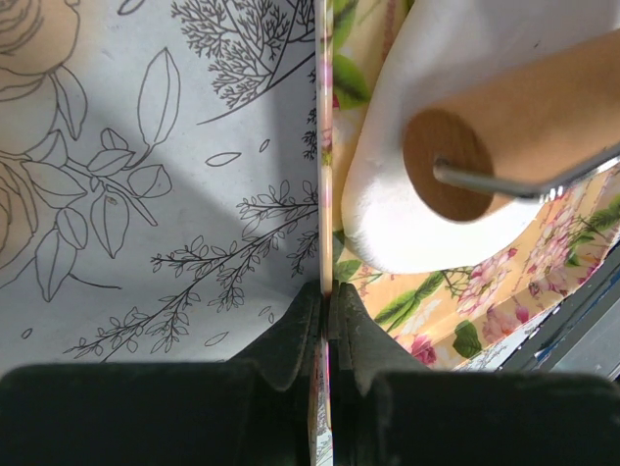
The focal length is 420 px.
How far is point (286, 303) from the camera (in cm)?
14.7
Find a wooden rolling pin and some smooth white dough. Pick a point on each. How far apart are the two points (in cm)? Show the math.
Wooden rolling pin: pixel (518, 128), depth: about 9.3 cm
Smooth white dough: pixel (466, 38), depth: about 10.8 cm
Offset across the image: about 2.8 cm
Depth offset = 10.8 - 9.3 = 1.5 cm
Straight-line distance = sqrt(offset across the image^2 + depth offset^2) = sqrt(2.8^2 + 1.5^2) = 3.2 cm
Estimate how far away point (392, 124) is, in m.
0.11
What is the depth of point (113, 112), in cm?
8.5
